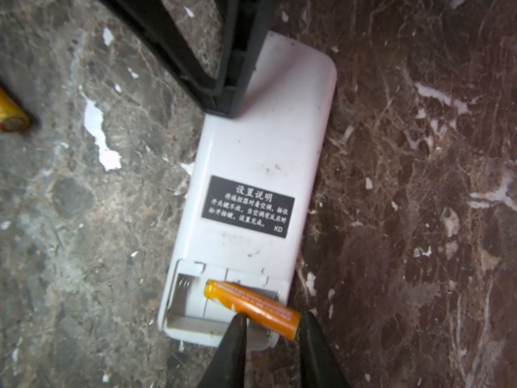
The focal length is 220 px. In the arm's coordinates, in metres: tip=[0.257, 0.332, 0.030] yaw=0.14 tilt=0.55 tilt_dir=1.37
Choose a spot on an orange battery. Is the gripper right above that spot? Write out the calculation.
Orange battery: at (276, 317)
Where the gripper would land: (267, 324)
Gap right in the image ≈ 0.002 m
Gap up in the image ≈ 0.005 m
Image right, in the arm's axes = (cos(yaw), sin(yaw)) = (cos(0.14), sin(0.14)) = (0.990, 0.140)
Image up, in the arm's axes = (-sin(yaw), cos(yaw)) = (-0.140, 0.990)
Move = gap right × image right + gap up × image up = 0.002 × (0.990, 0.140) + 0.005 × (-0.140, 0.990) = (0.001, 0.005) m
New position = tip + move = (0.257, 0.332) + (0.001, 0.005) = (0.258, 0.337) m
Distance to move = √(0.001² + 0.005²) = 0.005 m
Lined up (within 0.02 m)? 0.005 < 0.02, so yes
